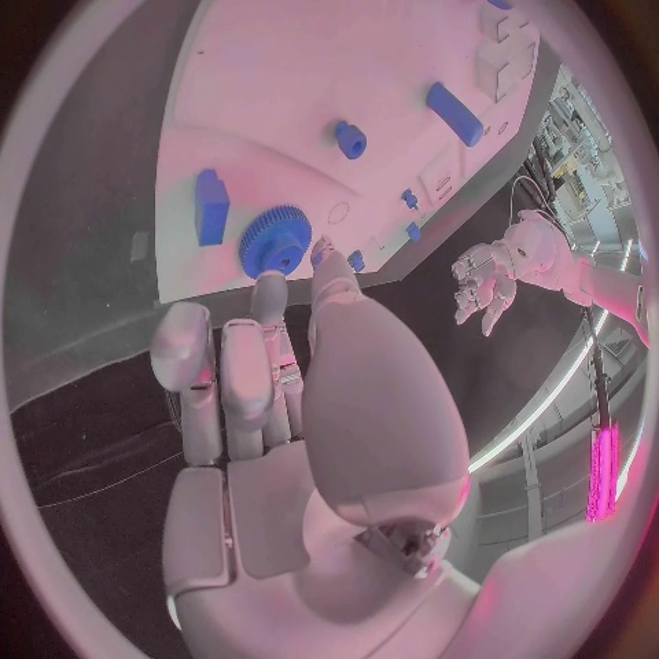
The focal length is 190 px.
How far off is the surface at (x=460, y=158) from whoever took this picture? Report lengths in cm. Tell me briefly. Close to 16.3 centimetres.
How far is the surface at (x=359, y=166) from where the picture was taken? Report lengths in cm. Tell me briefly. 11.7 centimetres from the camera.
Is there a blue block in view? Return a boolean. True
